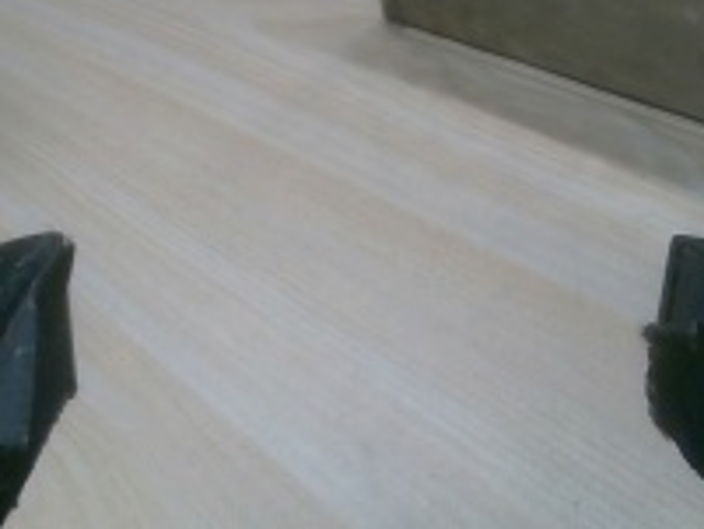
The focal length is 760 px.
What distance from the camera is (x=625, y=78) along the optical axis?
233 millimetres

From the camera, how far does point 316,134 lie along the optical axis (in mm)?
259

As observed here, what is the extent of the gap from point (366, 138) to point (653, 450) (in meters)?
0.131

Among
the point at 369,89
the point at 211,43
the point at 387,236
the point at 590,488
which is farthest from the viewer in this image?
the point at 211,43

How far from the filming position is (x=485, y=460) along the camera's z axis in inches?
6.88

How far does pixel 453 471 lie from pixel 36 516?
0.334ft

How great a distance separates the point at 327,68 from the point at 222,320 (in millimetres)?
116

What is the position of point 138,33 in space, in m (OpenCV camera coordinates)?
(-0.096, -0.104, 0.331)

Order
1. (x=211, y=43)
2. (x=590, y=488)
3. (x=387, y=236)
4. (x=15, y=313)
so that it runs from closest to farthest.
(x=15, y=313) < (x=590, y=488) < (x=387, y=236) < (x=211, y=43)

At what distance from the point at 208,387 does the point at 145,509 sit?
3.4 centimetres

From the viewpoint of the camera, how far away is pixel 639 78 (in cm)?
22.9

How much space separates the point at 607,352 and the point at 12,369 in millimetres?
145

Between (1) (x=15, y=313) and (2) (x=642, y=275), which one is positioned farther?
(2) (x=642, y=275)

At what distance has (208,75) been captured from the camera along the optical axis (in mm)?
297

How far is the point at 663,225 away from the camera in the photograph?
0.681 ft

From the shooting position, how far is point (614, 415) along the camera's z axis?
0.176 metres

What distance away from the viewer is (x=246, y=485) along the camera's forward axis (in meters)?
0.181

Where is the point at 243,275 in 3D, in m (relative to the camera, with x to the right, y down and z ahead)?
(-0.032, 0.003, 0.224)

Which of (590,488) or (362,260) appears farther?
(362,260)

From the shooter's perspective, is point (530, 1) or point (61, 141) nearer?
point (530, 1)

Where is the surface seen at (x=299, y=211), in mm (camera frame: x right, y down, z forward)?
(-17, -17, 237)

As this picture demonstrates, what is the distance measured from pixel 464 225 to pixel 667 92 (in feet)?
0.234

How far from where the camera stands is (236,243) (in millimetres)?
233
